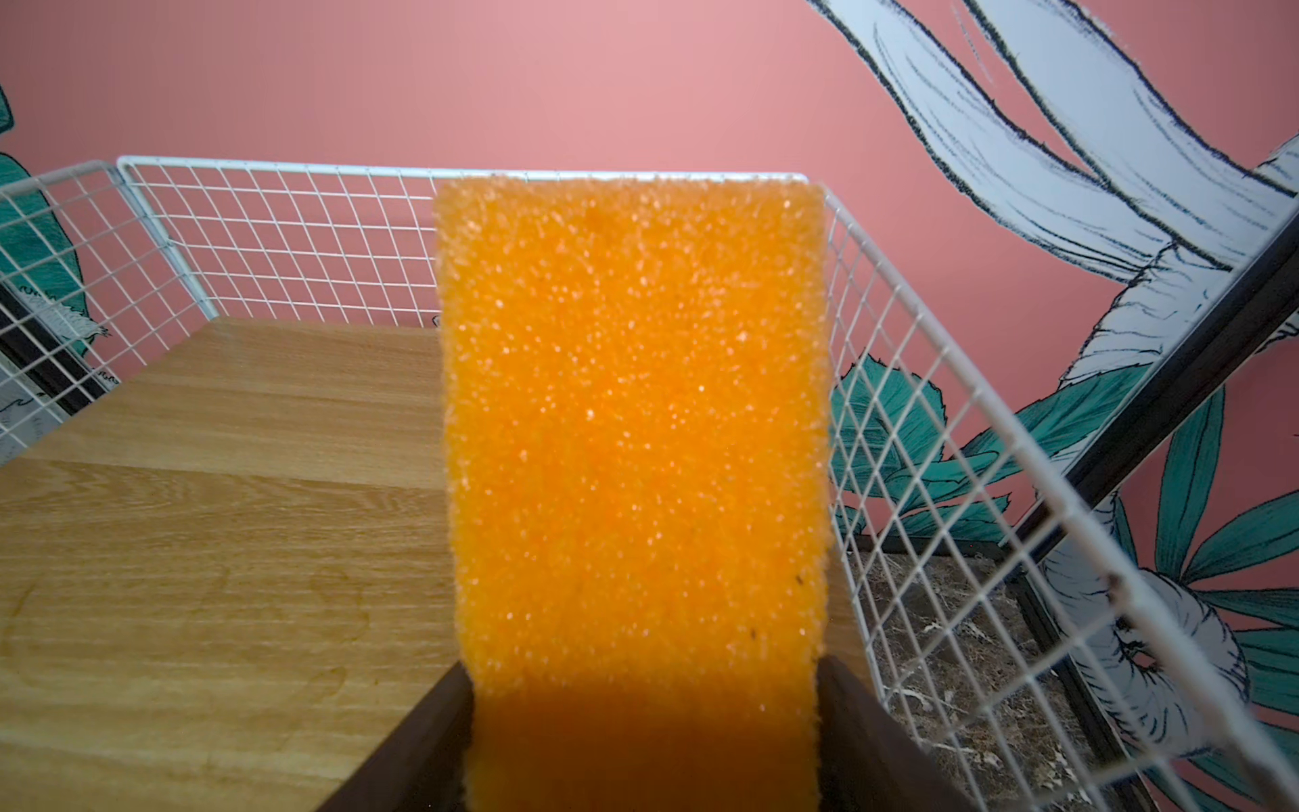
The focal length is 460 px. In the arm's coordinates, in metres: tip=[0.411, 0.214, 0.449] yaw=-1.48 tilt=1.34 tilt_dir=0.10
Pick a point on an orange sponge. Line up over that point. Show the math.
Orange sponge: pixel (633, 421)
Going straight down, the gripper lands at: (638, 681)
Gap right in the image ≈ 0.002 m
Gap up in the image ≈ 0.011 m
Image right, in the arm's axes = (cos(yaw), sin(yaw)) = (cos(-1.48), sin(-1.48)) = (0.091, -0.996)
Image up, in the arm's axes = (-sin(yaw), cos(yaw)) = (0.996, 0.091)
Move = gap right · image right + gap up · image up = 0.002 · (0.091, -0.996) + 0.011 · (0.996, 0.091) = (0.011, -0.001) m
Goal = tip + move = (0.411, 0.214) + (0.011, -0.001) = (0.422, 0.213) m
Distance to move = √(0.011² + (-0.001)²) = 0.011 m
Lined up before moving (within 0.02 m)? 0.011 < 0.02, so yes
